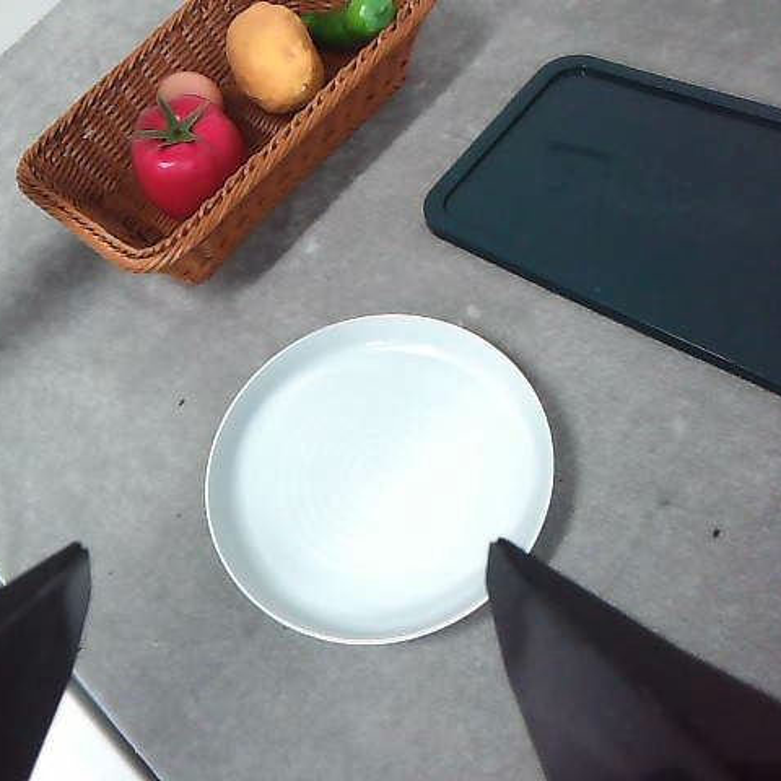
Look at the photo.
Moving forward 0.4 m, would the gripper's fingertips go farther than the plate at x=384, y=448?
Yes
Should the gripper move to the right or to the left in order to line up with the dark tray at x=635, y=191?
Right
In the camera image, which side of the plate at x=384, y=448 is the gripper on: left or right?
Left
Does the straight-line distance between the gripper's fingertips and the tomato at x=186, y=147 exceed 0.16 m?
Yes
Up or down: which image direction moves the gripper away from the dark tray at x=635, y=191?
Down
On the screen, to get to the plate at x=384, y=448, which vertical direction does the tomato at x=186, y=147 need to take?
Down
